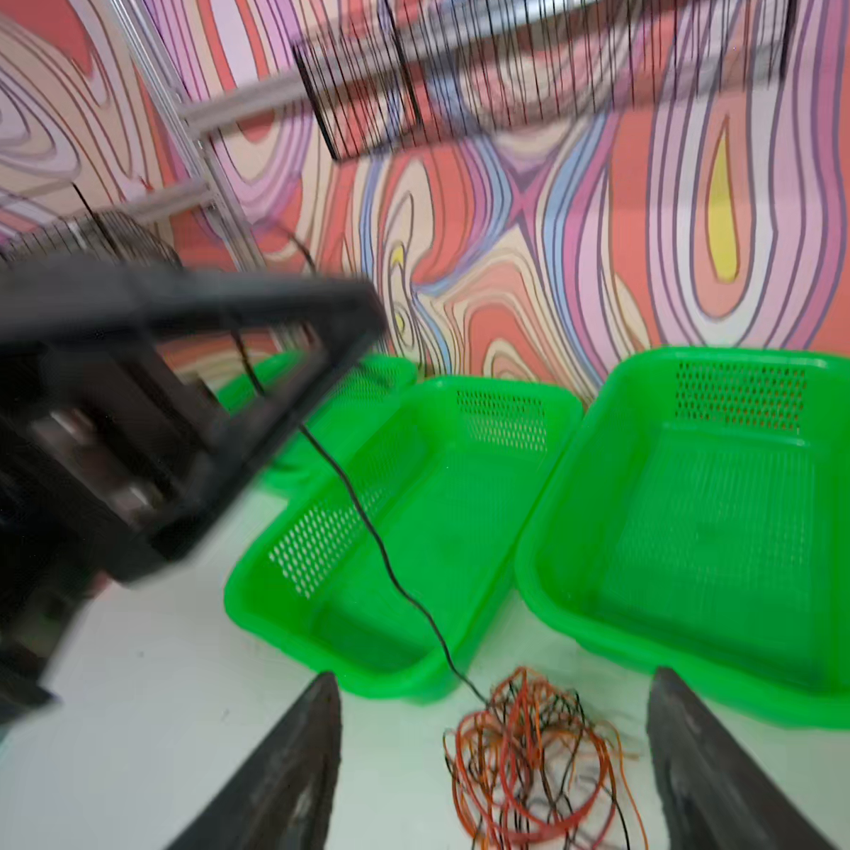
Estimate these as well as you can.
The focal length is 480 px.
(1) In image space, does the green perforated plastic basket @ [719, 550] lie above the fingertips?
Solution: yes
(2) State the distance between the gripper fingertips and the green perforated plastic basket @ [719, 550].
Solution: roughly 0.435 meters
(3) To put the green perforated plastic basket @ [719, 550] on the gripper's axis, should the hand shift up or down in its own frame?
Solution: down
